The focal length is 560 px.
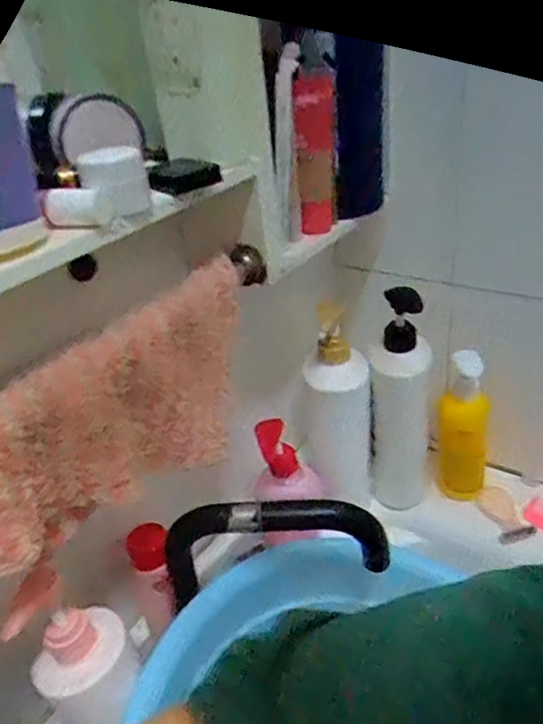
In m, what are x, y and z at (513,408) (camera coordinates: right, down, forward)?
(0.288, 0.055, 0.672)

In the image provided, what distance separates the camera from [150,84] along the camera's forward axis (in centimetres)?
37.9

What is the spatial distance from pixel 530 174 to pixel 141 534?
1.397 feet

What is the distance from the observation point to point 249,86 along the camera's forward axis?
38.4 cm

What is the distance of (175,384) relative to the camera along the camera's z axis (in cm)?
39.1

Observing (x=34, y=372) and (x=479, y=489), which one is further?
(x=479, y=489)

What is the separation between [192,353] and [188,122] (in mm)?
155

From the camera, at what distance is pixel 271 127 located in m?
0.414

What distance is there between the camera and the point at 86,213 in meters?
0.303

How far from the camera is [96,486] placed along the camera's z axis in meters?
0.344

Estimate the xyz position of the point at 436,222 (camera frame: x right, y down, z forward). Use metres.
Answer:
(0.190, -0.161, 0.650)

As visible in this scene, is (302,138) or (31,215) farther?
(302,138)

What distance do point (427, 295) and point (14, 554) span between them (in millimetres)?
567

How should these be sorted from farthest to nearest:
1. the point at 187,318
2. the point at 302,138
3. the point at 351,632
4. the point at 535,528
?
the point at 535,528
the point at 302,138
the point at 187,318
the point at 351,632

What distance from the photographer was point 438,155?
502 mm

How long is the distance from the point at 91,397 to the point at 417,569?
352mm

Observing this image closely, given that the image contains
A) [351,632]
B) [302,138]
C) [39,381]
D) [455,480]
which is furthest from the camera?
[455,480]

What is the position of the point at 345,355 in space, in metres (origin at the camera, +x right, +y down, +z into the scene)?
(0.080, -0.006, 0.611)

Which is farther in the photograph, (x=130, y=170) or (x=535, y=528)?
(x=535, y=528)

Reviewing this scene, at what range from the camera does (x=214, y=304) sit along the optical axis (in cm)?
40.6

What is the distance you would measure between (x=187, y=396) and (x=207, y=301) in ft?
0.228

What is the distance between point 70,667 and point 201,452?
6.86 inches

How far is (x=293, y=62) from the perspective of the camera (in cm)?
41.5
